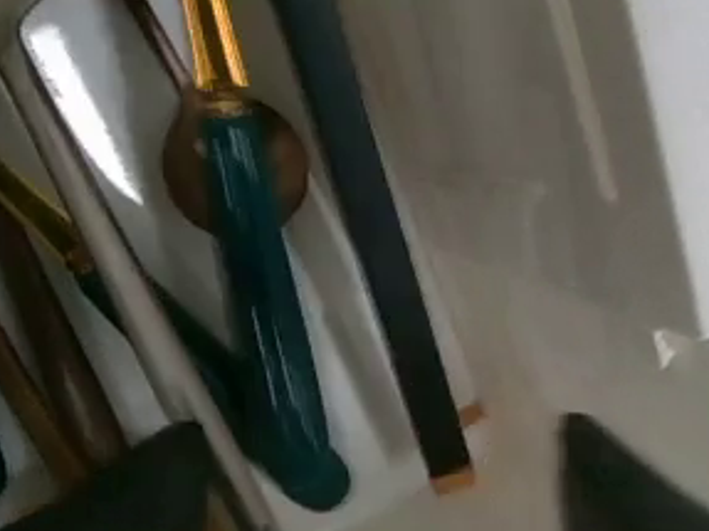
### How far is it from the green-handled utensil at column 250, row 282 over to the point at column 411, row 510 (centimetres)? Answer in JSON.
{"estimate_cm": 7.9}

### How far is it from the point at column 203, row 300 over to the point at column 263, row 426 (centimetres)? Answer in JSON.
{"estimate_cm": 3.0}

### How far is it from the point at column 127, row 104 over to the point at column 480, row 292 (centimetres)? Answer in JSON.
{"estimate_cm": 8.7}

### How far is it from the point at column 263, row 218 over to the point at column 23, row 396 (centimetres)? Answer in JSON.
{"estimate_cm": 5.8}

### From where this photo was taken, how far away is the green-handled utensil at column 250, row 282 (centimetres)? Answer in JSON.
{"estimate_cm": 20.3}

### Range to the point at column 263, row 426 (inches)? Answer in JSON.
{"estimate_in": 8.5}

